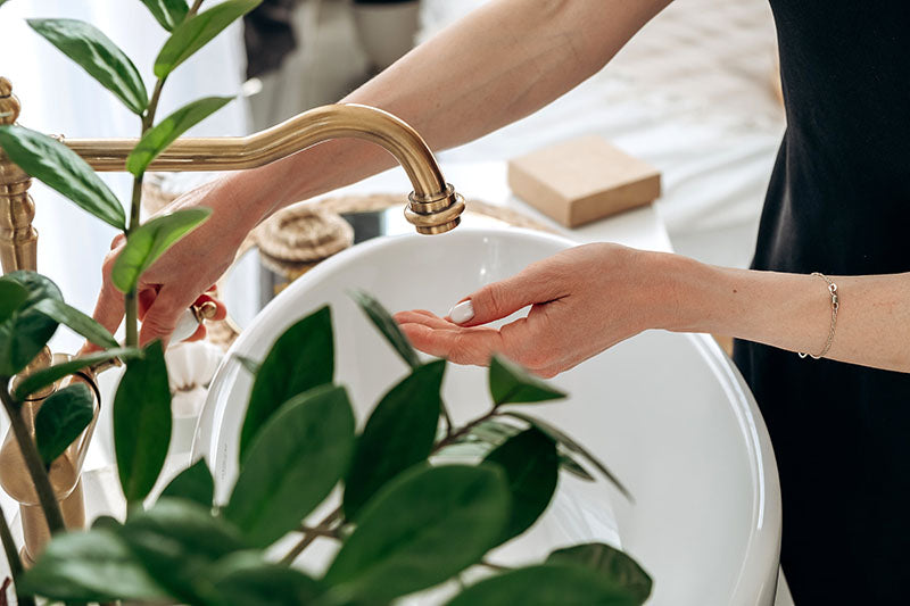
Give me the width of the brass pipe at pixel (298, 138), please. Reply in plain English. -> The brass pipe at pixel (298, 138) has a width of 2.0 centimetres.
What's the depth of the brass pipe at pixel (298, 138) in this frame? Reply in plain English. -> The brass pipe at pixel (298, 138) lies at roughly 81.0 centimetres from the camera.
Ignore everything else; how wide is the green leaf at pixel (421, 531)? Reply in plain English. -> Side to side, the width of the green leaf at pixel (421, 531) is about 4.2 centimetres.
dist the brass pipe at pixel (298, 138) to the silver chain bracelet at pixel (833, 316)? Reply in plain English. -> Between the brass pipe at pixel (298, 138) and the silver chain bracelet at pixel (833, 316), the distance is 45.7 centimetres.
